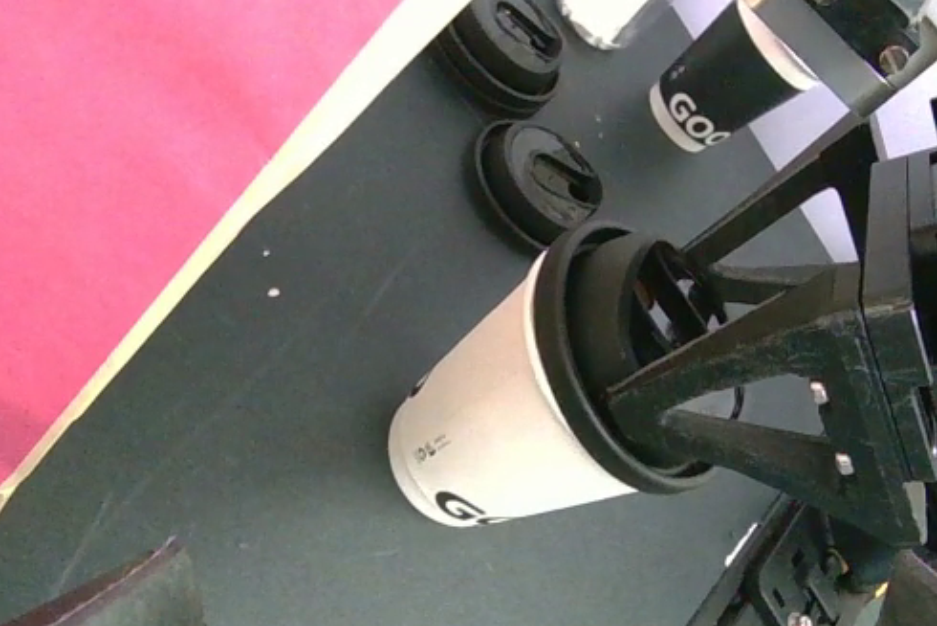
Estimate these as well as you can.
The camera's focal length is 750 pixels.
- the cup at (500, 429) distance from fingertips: 143 mm
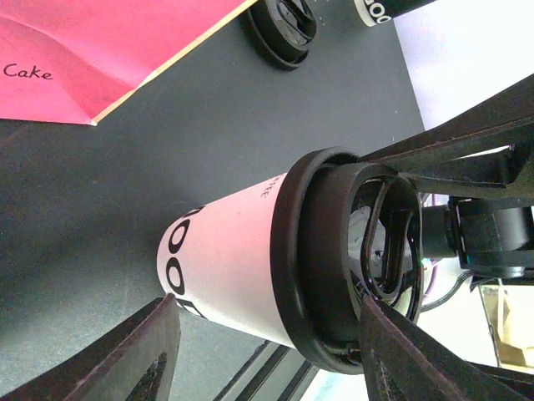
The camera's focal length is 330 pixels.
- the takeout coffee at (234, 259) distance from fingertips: 32 mm
